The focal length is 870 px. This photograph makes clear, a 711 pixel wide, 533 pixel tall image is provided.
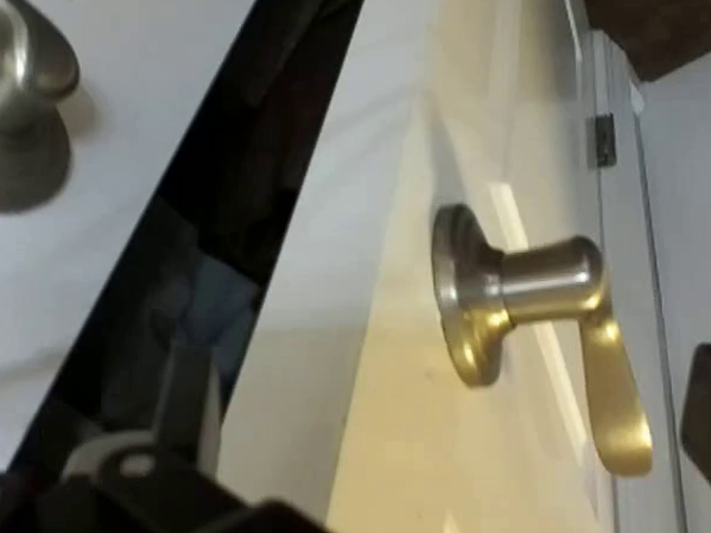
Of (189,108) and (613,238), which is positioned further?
(613,238)

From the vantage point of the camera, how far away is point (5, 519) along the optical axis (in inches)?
3.88

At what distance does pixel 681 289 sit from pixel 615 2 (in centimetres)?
44.0

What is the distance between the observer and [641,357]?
2.654ft

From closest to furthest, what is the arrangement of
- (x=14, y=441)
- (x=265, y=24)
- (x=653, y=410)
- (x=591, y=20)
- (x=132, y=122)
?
1. (x=14, y=441)
2. (x=132, y=122)
3. (x=653, y=410)
4. (x=265, y=24)
5. (x=591, y=20)

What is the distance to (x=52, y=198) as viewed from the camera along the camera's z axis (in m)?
0.303

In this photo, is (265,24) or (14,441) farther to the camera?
(265,24)

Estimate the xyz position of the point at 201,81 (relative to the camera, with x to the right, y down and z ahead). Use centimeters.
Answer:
(-7.1, -8.5, 40.0)

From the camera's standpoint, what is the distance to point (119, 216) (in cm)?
32.3

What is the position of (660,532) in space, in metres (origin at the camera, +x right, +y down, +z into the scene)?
(0.232, 0.203, 0.674)

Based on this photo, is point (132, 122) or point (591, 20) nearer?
point (132, 122)

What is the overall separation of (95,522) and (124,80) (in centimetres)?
28.2

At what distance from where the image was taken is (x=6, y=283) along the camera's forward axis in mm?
274

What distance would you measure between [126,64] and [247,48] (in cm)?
61.6

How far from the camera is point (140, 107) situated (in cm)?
36.0

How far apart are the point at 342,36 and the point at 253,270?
0.328 meters

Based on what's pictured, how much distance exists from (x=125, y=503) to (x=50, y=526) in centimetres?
1.1

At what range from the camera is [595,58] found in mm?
1145

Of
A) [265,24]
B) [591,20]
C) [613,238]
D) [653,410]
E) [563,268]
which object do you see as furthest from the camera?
[591,20]

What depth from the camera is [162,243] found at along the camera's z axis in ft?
2.994

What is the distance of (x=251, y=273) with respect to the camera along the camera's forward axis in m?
0.898

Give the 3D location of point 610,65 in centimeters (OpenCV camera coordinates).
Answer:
(32.6, -25.7, 115.8)

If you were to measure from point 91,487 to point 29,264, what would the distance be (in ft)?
0.626
